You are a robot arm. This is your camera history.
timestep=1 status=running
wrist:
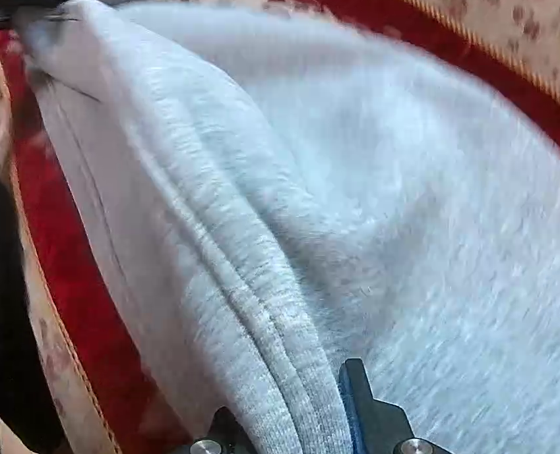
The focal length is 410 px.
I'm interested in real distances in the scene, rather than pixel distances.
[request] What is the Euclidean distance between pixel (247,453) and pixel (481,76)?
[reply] ~460 mm
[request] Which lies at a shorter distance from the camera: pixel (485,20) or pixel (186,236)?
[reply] pixel (186,236)
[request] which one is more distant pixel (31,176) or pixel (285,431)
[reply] pixel (31,176)
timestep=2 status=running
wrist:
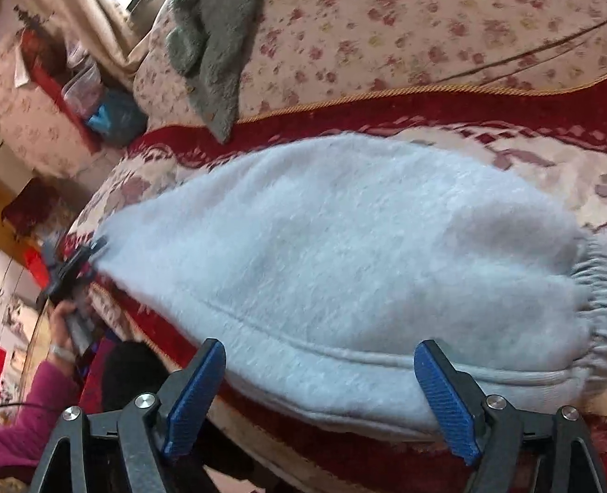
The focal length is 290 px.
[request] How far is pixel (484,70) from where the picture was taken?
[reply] ~315 mm
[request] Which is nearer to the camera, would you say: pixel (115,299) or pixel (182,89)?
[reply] pixel (115,299)
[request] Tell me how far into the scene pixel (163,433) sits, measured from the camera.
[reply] ~58 mm
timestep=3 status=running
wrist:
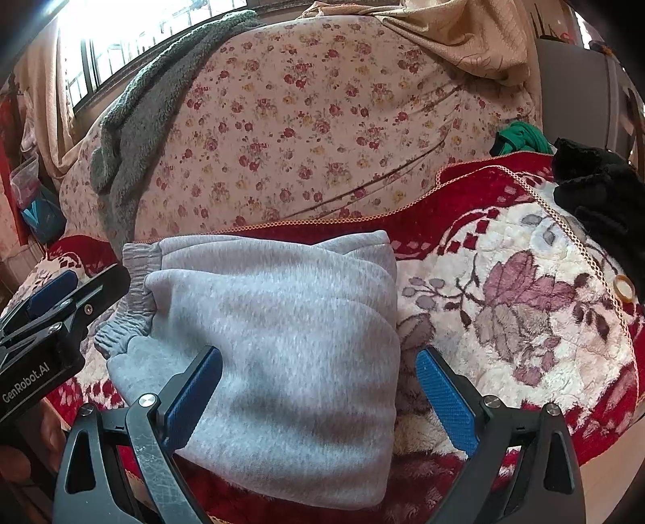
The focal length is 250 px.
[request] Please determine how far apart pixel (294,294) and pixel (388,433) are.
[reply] ~131 mm
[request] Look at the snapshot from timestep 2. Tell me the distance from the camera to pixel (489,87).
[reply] ~324 mm
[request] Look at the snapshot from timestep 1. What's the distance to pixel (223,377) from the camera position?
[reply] ~82 mm
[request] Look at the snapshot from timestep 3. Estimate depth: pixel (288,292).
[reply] ~195 mm
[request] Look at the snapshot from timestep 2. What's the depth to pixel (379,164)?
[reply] ~215 mm
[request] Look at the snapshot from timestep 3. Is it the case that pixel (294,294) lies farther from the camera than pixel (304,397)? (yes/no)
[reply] yes
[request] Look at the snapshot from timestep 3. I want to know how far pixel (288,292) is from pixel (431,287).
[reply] ~251 mm
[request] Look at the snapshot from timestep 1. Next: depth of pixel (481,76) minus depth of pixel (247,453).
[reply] ~326 mm
